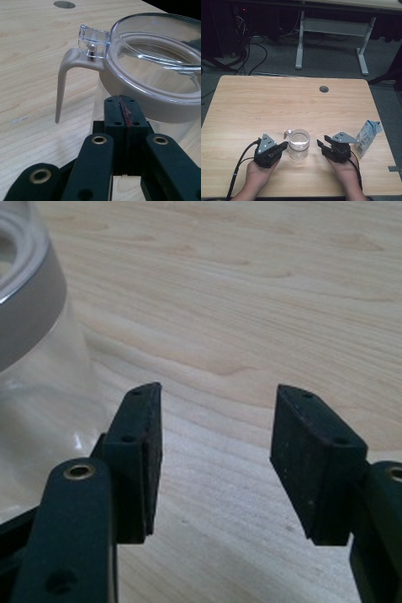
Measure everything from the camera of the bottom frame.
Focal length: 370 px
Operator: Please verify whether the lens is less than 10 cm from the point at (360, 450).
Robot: Yes
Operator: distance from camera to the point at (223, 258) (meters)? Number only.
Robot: 0.268
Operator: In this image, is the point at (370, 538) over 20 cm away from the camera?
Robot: No
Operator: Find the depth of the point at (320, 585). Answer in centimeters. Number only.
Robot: 12.7
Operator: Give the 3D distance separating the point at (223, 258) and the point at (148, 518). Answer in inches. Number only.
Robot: 9.1
